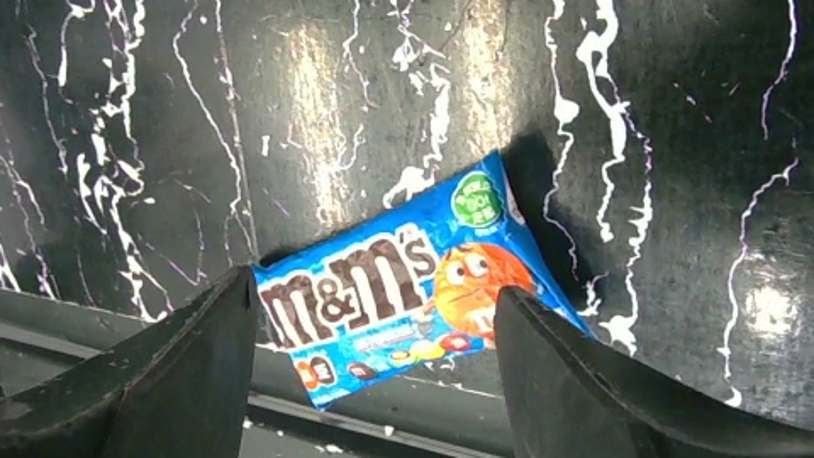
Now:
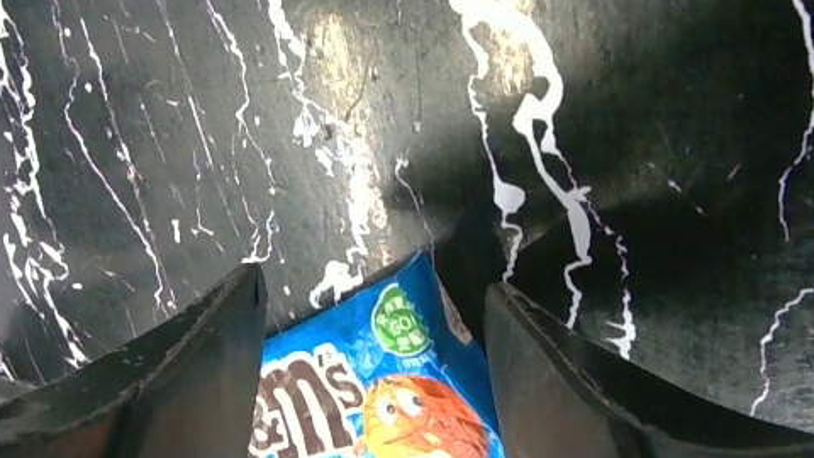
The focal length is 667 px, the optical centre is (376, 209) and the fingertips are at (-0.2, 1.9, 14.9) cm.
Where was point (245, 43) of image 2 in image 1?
out of view
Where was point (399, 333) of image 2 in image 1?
[475, 209]
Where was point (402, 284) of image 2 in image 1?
[486, 167]
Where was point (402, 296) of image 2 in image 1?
[481, 179]
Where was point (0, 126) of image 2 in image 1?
[101, 53]
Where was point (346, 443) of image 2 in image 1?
[416, 305]
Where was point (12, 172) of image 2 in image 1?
[103, 95]
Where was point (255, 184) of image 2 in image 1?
[349, 103]
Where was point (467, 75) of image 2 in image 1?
[545, 16]
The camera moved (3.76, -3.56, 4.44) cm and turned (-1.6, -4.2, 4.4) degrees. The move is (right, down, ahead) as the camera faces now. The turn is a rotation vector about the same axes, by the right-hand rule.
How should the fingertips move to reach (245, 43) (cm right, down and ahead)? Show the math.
Same point in image 1: out of view, so can't triangulate
Depth ≈ 16.3 cm
Right of the camera = (x - centre x) * depth / focal length = (245 - 376) * 16.3 / 667 = -3.2 cm
Down from the camera = (y - centre y) * depth / focal length = (43 - 209) * 16.3 / 667 = -4.1 cm
From the fingertips = (right, down, depth) - fingertips = (-3.2, -4.1, 16.3) - (-0.2, 1.9, 14.9) = (-3.0, -6.0, 1.4) cm
Is that point where the fingertips would close? no
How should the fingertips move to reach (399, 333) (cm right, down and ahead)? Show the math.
Same point in image 1: (475, 209)
Lens distortion: small
With the camera's turn undone = (475, 209) rotated by (1.6, 4.2, -4.4) degrees = (525, 181)
Parallax in y = 181 - 333 = -152 px
Pixels from centre = 181 - 209 = -28 px
Depth = (focal length * move down - pixels from centre * move ahead) / parallax = (667 * (-3.56) - (-28) * 4.44) / (-152) = (-2374.52 - (-124.32)) / (-152) = -2250.2 / (-152) = 14.8 cm
Right of the camera = (x - centre x) * depth / focal length = (399 - 376) * 14.8 / 667 = 0.5 cm
Down from the camera = (y - centre y) * depth / focal length = (333 - 209) * 14.8 / 667 = 2.8 cm
From the fingertips = (right, down, depth) - fingertips = (0.5, 2.8, 14.8) - (-0.2, 1.9, 14.9) = (0.7, 0.9, -0.1) cm
Is that point where the fingertips would close? yes
